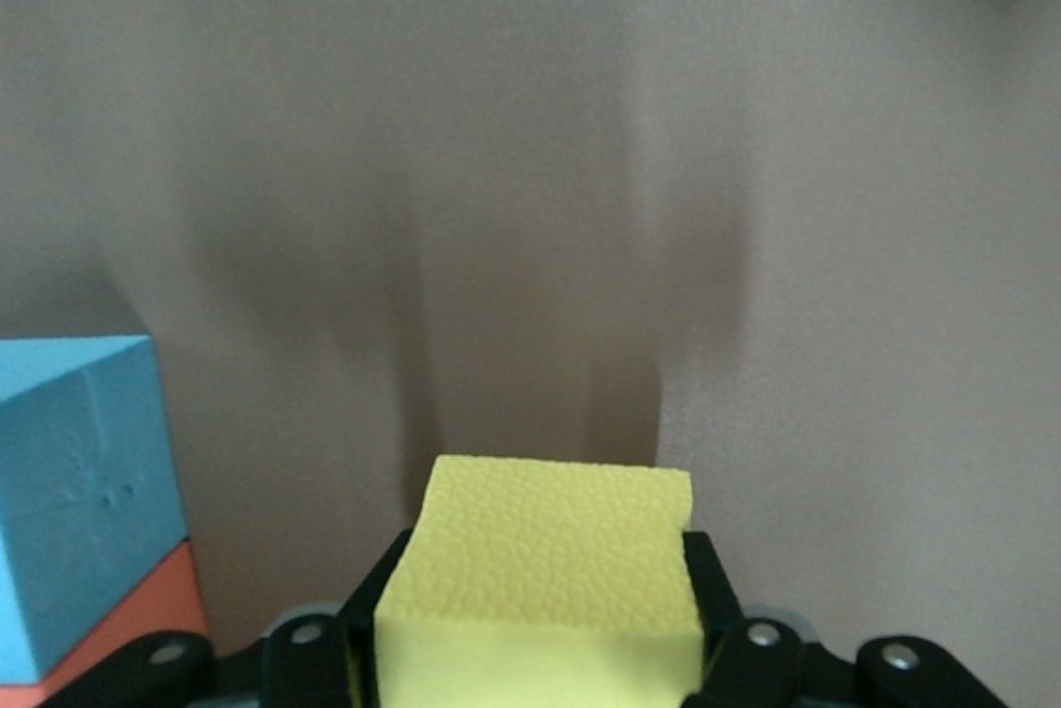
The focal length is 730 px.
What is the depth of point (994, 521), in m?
0.209
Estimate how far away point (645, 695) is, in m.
0.121
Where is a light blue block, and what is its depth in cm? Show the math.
Location: (87, 498)
Edge pixels: (89, 338), (89, 630)
Span in the image = 630 - 338 = 292 px
Actual span ≈ 7.1 cm
Depth = focal length × actual span / span in the image = 730 × 7.1 / 292 = 17.8 cm
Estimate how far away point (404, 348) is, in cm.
19.6
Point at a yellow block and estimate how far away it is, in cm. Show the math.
Location: (541, 633)
Edge pixels: (378, 608), (695, 608)
Span in the image = 695 - 378 = 317 px
Actual span ≈ 5.4 cm
Depth = focal length × actual span / span in the image = 730 × 5.4 / 317 = 12.4 cm
